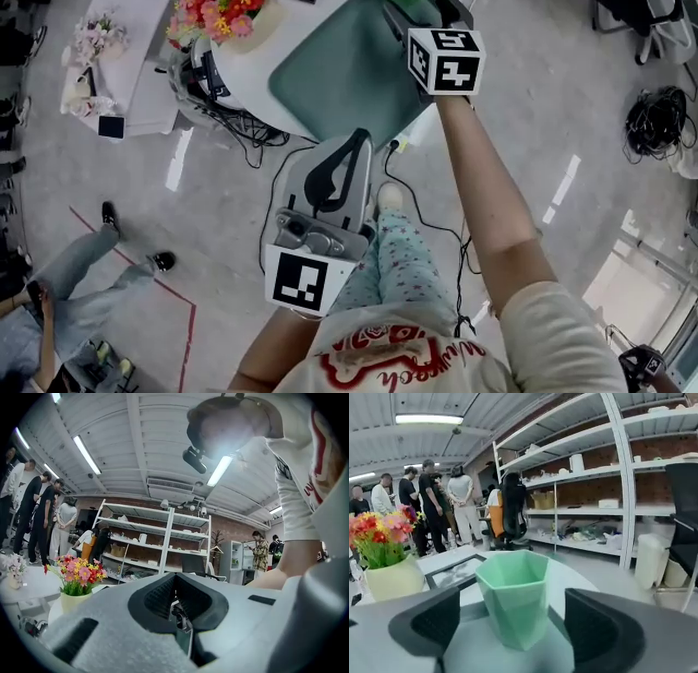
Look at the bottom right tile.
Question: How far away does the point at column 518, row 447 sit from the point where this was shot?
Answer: 98.5 inches.

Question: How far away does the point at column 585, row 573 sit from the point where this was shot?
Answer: 55.4 inches.

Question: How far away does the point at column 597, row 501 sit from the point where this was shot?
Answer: 75.8 inches.

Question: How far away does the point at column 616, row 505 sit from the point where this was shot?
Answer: 50.0 inches.

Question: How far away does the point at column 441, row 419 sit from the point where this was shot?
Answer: 63.7 inches.

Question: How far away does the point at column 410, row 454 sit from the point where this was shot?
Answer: 121.1 inches.

